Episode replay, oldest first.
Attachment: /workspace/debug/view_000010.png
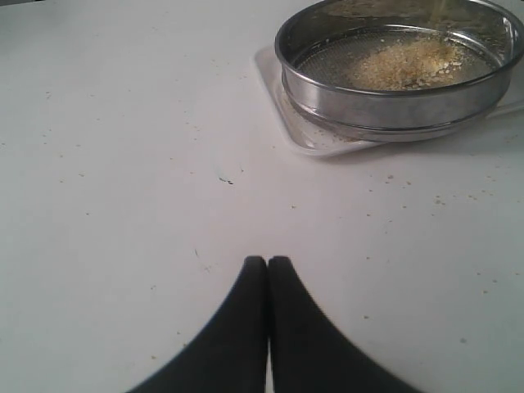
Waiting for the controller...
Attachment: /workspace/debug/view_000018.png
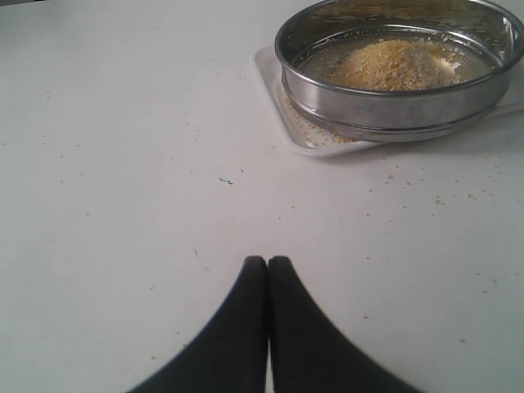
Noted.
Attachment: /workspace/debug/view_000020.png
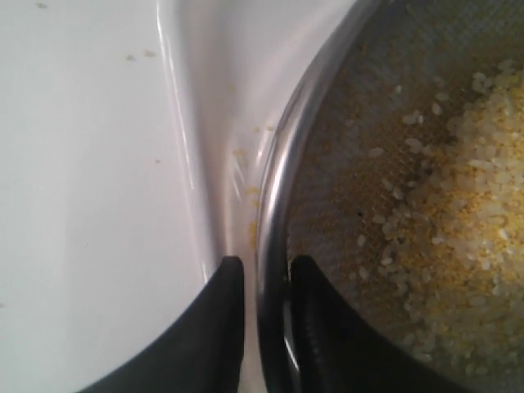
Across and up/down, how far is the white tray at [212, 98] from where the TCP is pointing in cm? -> Roughly 1.7 centimeters to the left and 5.0 centimeters up.
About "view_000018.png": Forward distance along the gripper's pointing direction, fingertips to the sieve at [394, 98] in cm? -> 18.6 centimeters ahead.
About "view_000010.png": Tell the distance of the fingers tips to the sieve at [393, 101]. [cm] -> The sieve at [393, 101] is 21.0 centimeters away.
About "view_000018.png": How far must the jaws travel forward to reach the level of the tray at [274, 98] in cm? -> 29.6 centimeters or so.
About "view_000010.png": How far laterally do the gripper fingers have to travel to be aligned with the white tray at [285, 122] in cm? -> It comes to 2.1 centimeters to the right.
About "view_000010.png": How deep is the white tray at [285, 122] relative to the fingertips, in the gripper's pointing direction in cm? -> About 26.0 centimeters, forward only.
